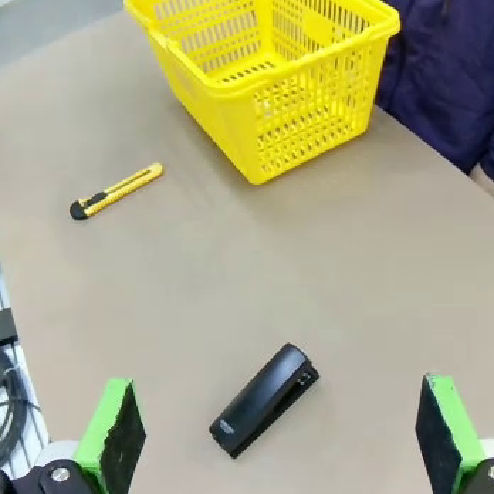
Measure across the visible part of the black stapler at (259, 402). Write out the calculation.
True size ≈ 11.5 cm
Edges: (218, 444), (307, 356)
Size in the image = √((307 - 218)² + (444 - 356)²) = 125 px
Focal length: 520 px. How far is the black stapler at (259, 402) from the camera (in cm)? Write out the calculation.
Depth = focal length × true size / size in the image = 520 × 11.5 / 125 = 47.8 cm
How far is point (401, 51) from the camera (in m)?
0.785
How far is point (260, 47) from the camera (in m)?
0.860
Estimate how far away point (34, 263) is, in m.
0.642
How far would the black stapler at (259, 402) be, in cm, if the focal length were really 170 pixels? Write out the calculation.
Depth = focal length × true size / size in the image = 170 × 11.5 / 125 = 15.6 cm
